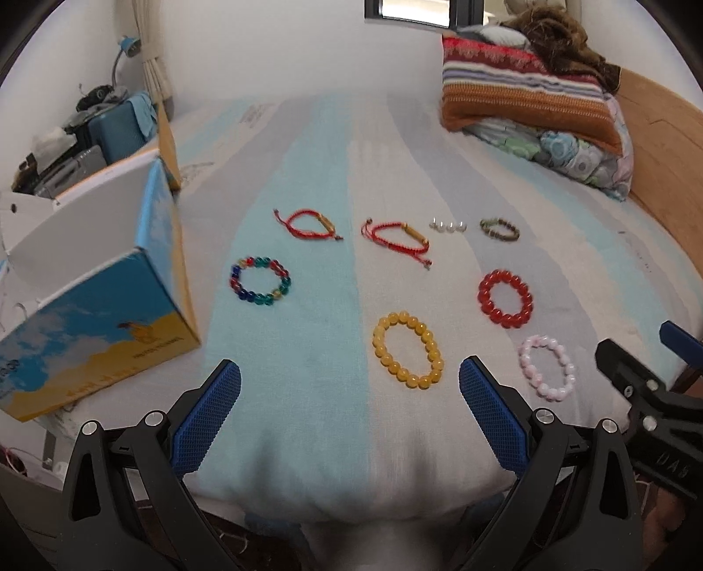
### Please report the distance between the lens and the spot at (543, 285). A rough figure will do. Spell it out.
Two hundred eighty-three millimetres.

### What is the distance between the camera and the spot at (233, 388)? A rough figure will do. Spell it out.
Ninety-nine millimetres.

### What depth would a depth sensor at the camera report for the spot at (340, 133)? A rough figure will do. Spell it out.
Six hundred seventy-four millimetres.

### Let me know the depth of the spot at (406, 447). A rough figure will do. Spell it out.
One hundred seventy-five millimetres.

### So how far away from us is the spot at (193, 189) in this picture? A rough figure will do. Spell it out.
Four hundred forty-four millimetres.

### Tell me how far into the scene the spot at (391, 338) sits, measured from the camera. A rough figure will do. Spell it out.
Two hundred thirty-five millimetres.

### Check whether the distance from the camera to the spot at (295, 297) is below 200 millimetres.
No.

